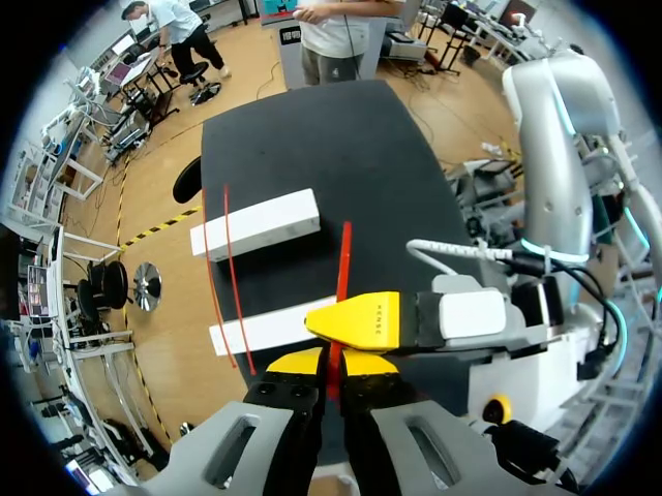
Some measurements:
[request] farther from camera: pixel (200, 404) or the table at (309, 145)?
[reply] pixel (200, 404)
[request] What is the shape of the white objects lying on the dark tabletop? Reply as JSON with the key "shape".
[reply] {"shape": "long rectangular block"}
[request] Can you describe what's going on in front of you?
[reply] My gripper is over a dark tabletop holding long white blocks and thin red strips, and another gripper with a yellow tip reaches in from the right. Behind the table is a cluttered lab-like room with a wooden-looking floor, robotic equipment and stools. Someone stands at the far side of the table, and another person leans over a desk in the background.
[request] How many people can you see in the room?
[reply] I can see two people.
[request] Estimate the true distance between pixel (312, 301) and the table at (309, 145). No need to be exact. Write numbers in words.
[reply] forty-two centimetres
